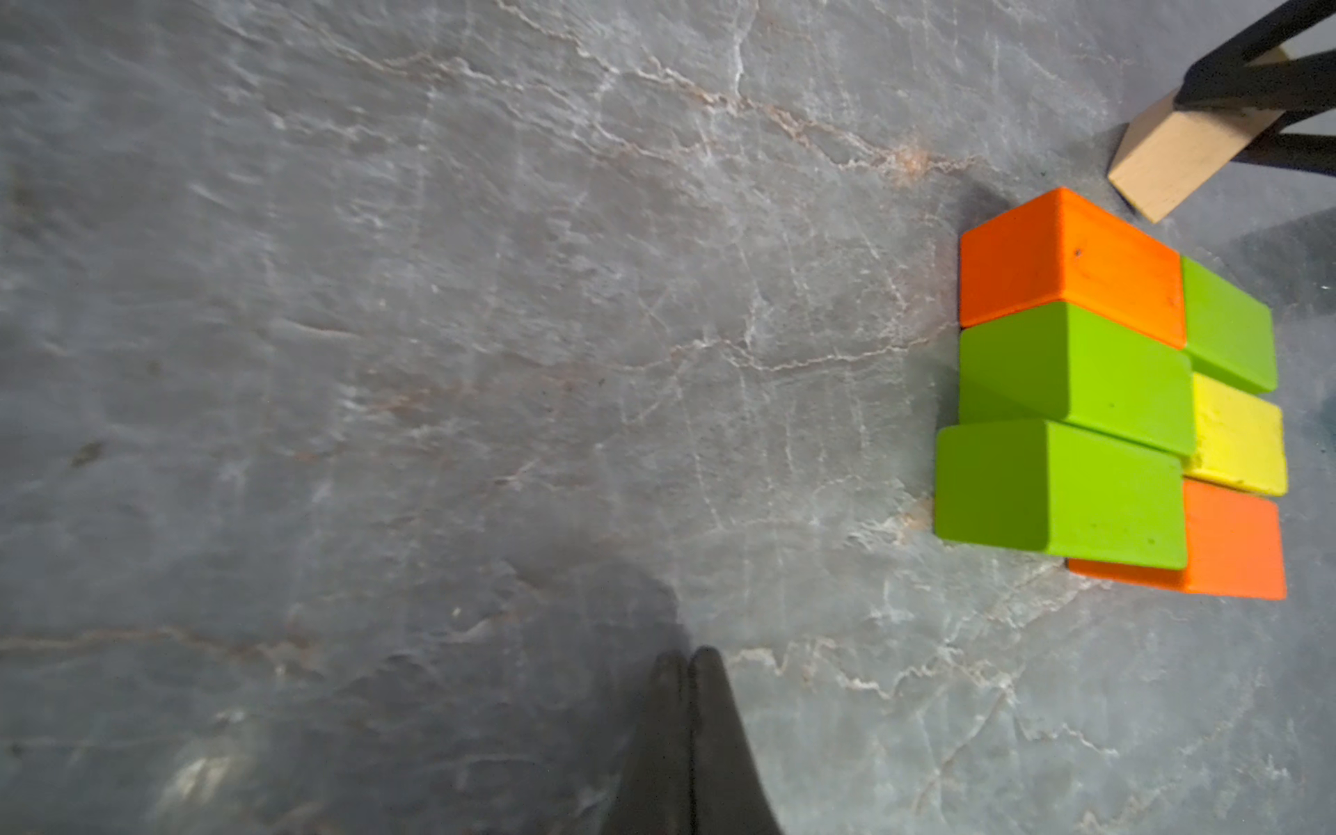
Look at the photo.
Would you mind estimating how wide the green brick @ <1055, 363> is? In meters, please. Answer: Close to 0.030 m.
Please estimate the real-world length of the green brick @ <1055, 363>, taking its longest visible dimension. In meters, please. Answer: It comes to about 0.065 m.
Tell me the distance from the viewpoint to the orange brick @ <1055, 250>. In meters, please. Answer: It's 0.122 m away.
